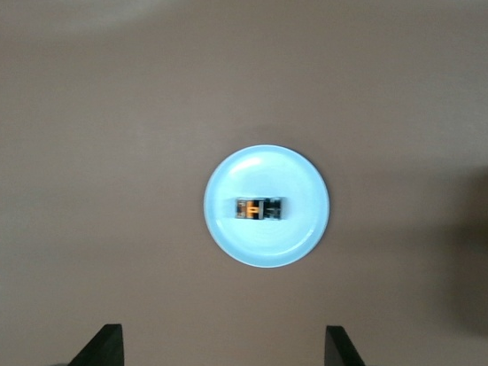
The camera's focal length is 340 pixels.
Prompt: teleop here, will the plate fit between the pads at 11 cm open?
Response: nope

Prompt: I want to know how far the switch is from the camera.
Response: 49.8 cm

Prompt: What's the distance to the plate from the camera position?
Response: 51.9 cm

